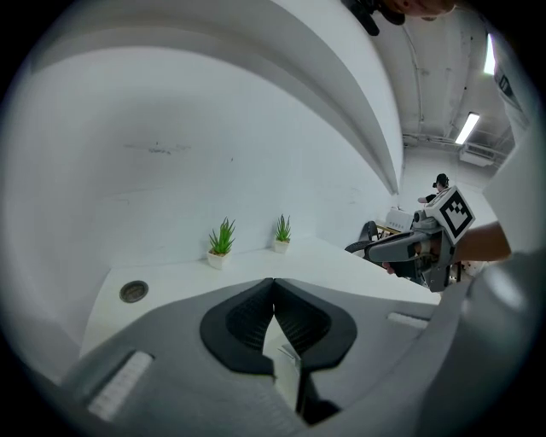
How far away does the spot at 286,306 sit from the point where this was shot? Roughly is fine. 8 cm
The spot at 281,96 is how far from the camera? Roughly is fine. 34 cm
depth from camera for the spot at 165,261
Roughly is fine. 28 cm
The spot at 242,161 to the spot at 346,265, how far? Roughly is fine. 49 cm
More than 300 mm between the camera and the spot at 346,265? Yes
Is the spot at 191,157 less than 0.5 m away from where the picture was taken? Yes
